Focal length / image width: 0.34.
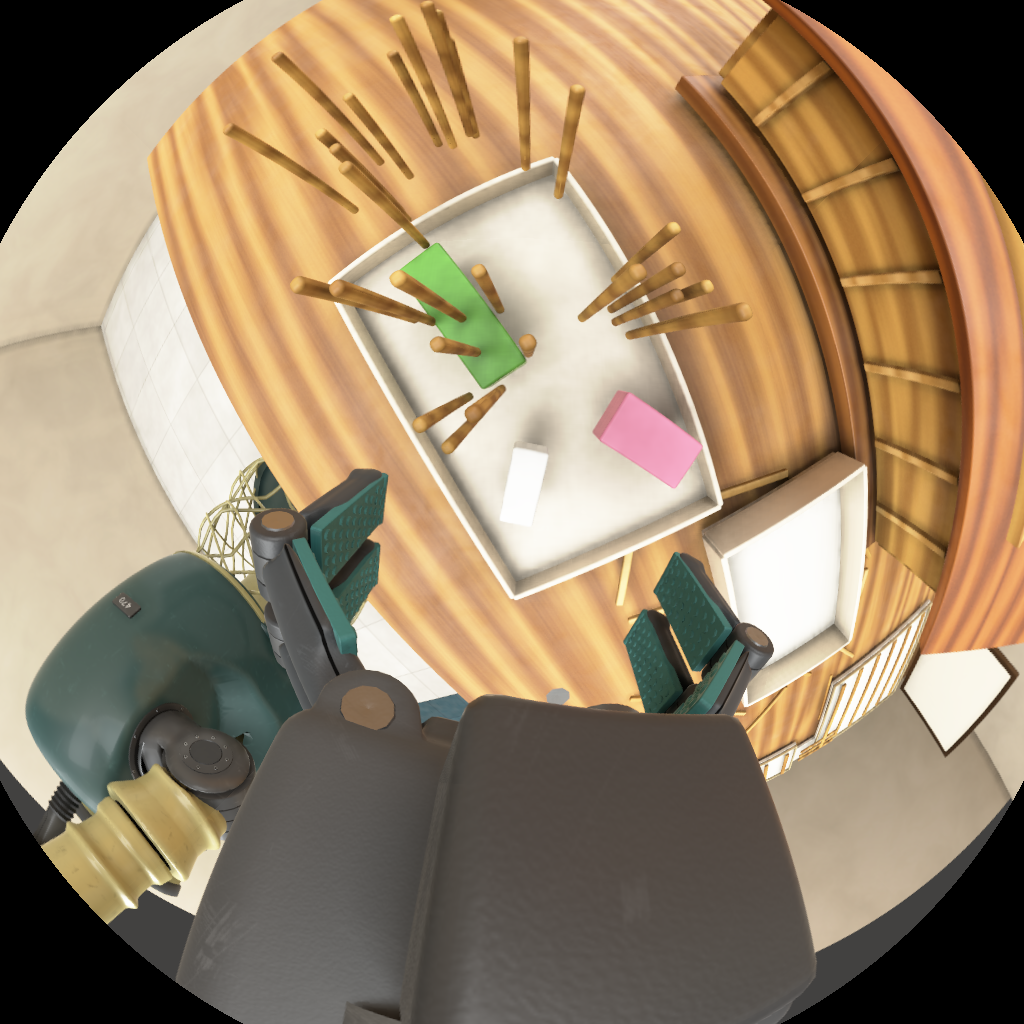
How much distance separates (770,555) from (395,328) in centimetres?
38.3

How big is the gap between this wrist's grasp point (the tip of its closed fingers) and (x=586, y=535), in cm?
14.9

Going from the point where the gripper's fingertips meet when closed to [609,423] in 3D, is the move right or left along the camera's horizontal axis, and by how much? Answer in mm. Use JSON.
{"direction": "right", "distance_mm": 52}

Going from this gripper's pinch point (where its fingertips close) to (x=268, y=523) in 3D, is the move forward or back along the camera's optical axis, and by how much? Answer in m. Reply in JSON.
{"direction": "back", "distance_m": 0.063}

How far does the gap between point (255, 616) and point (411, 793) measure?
63.8 cm

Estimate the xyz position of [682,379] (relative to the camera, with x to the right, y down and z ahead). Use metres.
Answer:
(0.113, -0.088, 0.200)

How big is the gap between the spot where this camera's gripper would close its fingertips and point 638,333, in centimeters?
12.5

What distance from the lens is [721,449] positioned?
0.823 ft

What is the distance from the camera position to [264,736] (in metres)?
0.424

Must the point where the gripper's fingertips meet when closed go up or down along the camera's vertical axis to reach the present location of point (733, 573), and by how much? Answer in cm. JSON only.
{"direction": "down", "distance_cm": 3.6}

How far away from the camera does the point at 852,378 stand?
0.597ft

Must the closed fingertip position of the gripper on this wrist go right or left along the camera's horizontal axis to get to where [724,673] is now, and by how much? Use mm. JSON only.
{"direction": "right", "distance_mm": 49}

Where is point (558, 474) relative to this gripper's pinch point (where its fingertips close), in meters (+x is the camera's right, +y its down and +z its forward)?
(0.031, -0.050, 0.120)

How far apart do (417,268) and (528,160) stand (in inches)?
3.57

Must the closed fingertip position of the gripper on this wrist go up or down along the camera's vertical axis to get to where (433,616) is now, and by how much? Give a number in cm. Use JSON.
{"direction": "down", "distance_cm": 8.3}

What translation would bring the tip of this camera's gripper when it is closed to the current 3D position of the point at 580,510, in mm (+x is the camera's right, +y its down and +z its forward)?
(49, -24, 130)

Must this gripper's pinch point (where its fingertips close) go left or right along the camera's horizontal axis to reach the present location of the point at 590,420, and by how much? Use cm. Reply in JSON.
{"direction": "right", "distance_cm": 5.2}

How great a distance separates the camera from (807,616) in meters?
0.307

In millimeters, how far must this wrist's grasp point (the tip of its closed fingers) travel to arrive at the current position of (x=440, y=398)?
156

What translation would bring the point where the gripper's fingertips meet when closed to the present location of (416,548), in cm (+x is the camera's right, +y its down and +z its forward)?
(-8.9, 1.0, 16.8)
